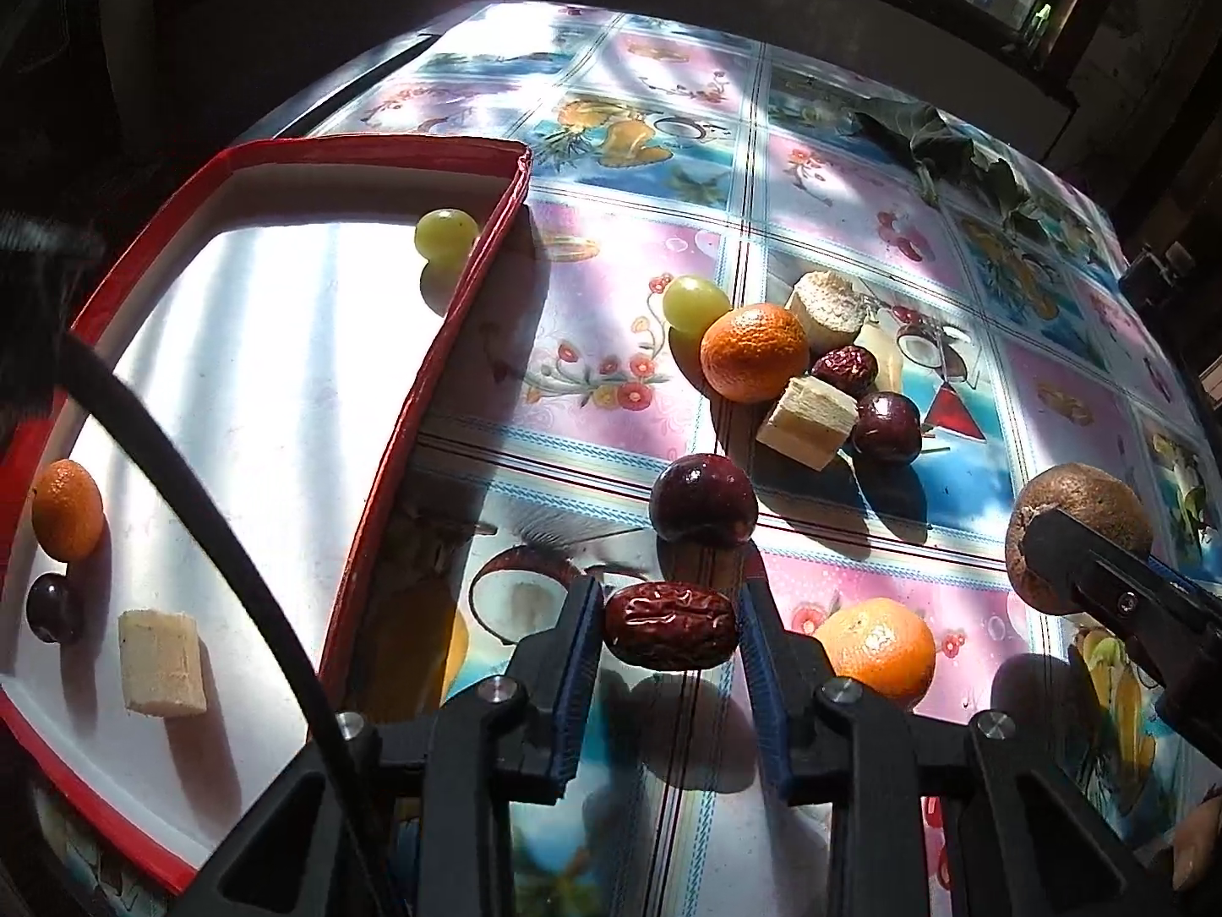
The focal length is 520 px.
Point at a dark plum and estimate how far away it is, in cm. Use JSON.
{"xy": [701, 497], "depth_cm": 14.0}
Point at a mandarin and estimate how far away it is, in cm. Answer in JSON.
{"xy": [753, 348], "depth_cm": 15.7}
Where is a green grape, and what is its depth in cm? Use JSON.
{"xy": [692, 302], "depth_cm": 18.3}
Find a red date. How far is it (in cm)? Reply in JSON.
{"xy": [664, 626], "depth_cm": 10.9}
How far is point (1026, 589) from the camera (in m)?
0.122
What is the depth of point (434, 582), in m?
0.134
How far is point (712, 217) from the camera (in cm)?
23.8
